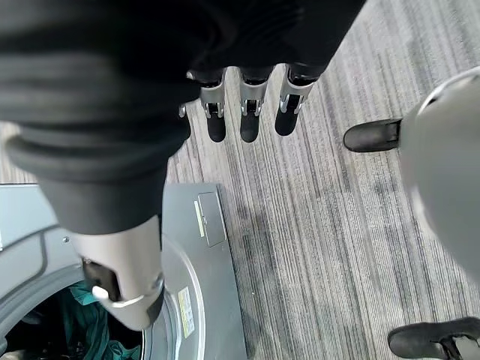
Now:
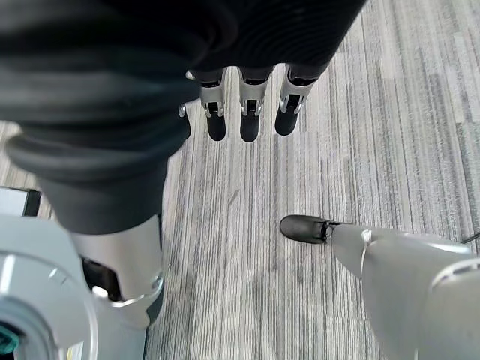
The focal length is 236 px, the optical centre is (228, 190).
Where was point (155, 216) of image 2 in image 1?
on the gripper
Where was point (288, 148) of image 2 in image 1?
hidden
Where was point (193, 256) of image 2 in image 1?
[258, 198]
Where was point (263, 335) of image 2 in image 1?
[349, 254]
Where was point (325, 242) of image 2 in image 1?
[398, 145]
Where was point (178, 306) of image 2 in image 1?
[256, 246]
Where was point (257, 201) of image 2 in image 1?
[311, 124]
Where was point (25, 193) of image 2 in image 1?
hidden
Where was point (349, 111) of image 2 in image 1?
out of view
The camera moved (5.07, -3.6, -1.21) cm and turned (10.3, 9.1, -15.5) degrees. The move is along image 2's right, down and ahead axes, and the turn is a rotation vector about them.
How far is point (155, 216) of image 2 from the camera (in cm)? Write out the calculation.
Same point in image 1: it moves with the camera, so can't triangulate
Depth by eye ≈ 7.2 cm
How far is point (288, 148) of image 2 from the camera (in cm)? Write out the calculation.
Same point in image 1: hidden, so can't triangulate
Depth by eye ≈ 63.6 cm
